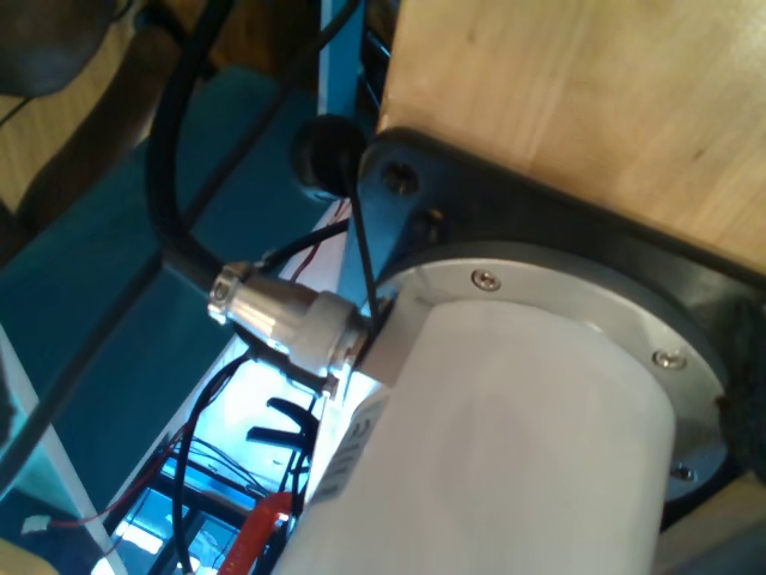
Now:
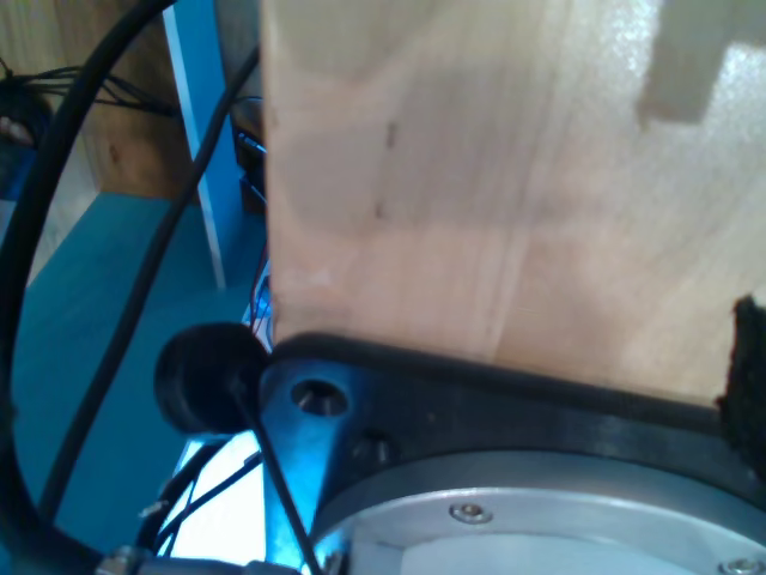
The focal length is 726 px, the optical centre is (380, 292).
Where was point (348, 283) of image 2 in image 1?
[439, 90]
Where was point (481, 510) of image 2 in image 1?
[493, 279]
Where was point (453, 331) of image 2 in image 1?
[503, 142]
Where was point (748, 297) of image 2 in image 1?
[708, 146]
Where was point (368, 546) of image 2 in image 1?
[408, 300]
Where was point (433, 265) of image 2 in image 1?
[500, 85]
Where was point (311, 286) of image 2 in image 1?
[413, 89]
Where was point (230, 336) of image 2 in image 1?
[347, 127]
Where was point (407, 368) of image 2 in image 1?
[465, 164]
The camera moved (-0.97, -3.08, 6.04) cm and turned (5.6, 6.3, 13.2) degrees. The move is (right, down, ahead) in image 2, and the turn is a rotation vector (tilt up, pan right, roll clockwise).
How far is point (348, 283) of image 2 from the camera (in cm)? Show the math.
In image 1: (439, 90)
Lens distortion: small
With the camera's turn undone = (439, 90) rotated by (-5.6, -6.3, -13.2) degrees = (321, 165)
Parallax in y = 165 - 283 = -118 px
Pixels from centre = 165 - 292 = -127 px
Depth = (focal length · move down - pixels from centre · move ahead) / parallax = (726 · (-3.08) - (-127) · 6.04) / (-118) = (-2236.08 - (-767.08)) / (-118) = -1469 / (-118) = 12.4 cm
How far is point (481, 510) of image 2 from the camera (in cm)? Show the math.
In image 1: (493, 279)
Lens distortion: small
With the camera's turn undone = (493, 279) rotated by (-5.6, -6.3, -13.2) degrees = (415, 333)
Parallax in y = 333 - 510 = -177 px
Pixels from centre = 333 - 292 = 41 px
Depth = (focal length · move down - pixels from centre · move ahead) / parallax = (726 · (-3.08) - 41 · 6.04) / (-177) = (-2236.08 - 247.64) / (-177) = -2483.72 / (-177) = 14.0 cm
